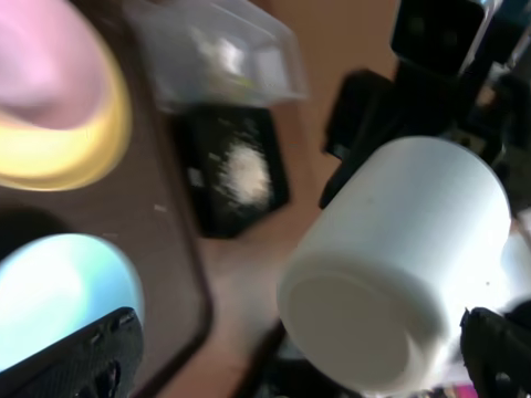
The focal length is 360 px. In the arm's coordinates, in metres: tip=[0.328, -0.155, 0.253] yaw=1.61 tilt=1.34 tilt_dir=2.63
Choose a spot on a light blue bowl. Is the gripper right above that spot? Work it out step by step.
Light blue bowl: at (65, 281)
Going straight down, the gripper lands: left of the picture
Error right in the picture ~ 0.096 m
Error up in the picture ~ 0.068 m
Picture right, in the arm's axes = (cos(yaw), sin(yaw)) = (cos(1.61), sin(1.61)) = (-0.039, 0.999)
Picture up, in the arm's axes = (-sin(yaw), cos(yaw)) = (-0.999, -0.039)
Move = error right * picture right + error up * picture up = 0.096 * (-0.039, 0.999) + 0.068 * (-0.999, -0.039) = (-0.072, 0.093) m
New position = tip + move = (0.328, -0.155) + (-0.072, 0.093) = (0.256, -0.062) m
Distance to move = sqrt((-0.072)**2 + 0.093**2) = 0.118 m
Lined up (within 0.02 m)? 0.118 >= 0.02, so no
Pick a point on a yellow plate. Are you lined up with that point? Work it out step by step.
Yellow plate: at (23, 156)
Going straight down, the gripper lands: left of the picture
Error right in the picture ~ 0.032 m
Error up in the picture ~ 0.153 m
Picture right, in the arm's axes = (cos(yaw), sin(yaw)) = (cos(1.61), sin(1.61)) = (-0.039, 0.999)
Picture up, in the arm's axes = (-sin(yaw), cos(yaw)) = (-0.999, -0.039)
Move = error right * picture right + error up * picture up = 0.032 * (-0.039, 0.999) + 0.153 * (-0.999, -0.039) = (-0.154, 0.026) m
New position = tip + move = (0.328, -0.155) + (-0.154, 0.026) = (0.174, -0.129) m
Distance to move = sqrt((-0.154)**2 + 0.026**2) = 0.156 m
Lined up (within 0.02 m)? 0.156 >= 0.02, so no
